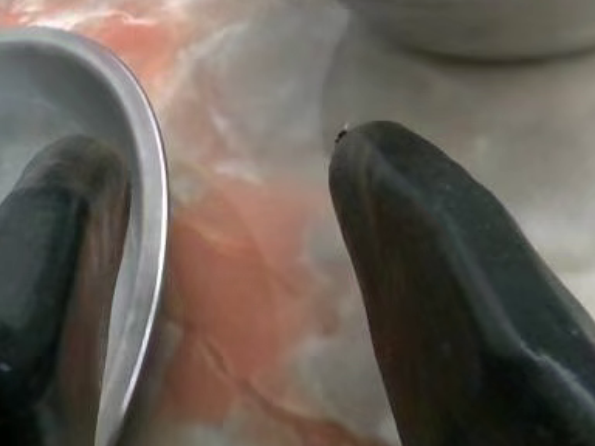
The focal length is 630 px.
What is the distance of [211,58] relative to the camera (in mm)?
182

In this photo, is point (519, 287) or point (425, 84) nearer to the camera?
point (519, 287)

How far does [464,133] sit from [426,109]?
12 mm

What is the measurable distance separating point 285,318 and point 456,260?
6.7 centimetres

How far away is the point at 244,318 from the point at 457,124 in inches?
2.41

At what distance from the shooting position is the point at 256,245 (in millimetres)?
140

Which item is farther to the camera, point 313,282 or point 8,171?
point 8,171

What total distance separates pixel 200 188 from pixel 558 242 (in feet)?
0.267

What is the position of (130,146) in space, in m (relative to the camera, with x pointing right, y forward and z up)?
(-0.039, 0.141, 0.018)

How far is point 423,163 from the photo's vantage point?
0.082m

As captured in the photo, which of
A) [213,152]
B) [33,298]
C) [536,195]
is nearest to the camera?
[33,298]

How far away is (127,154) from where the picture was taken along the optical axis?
142 mm

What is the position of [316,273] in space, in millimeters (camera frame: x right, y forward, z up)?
(4, 130, -10)

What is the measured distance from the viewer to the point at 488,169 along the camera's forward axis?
0.129 m

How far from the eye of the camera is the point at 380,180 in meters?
0.083

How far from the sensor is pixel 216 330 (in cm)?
13.0

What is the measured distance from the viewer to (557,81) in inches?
5.20

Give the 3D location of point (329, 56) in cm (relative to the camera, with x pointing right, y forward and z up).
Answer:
(0.8, 16.4, 4.3)

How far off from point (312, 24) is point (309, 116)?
34 millimetres

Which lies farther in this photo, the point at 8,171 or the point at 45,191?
the point at 8,171

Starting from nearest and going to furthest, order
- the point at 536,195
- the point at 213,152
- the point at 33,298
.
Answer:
1. the point at 33,298
2. the point at 536,195
3. the point at 213,152

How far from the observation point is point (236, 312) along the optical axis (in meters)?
0.131

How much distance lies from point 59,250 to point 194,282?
78 mm
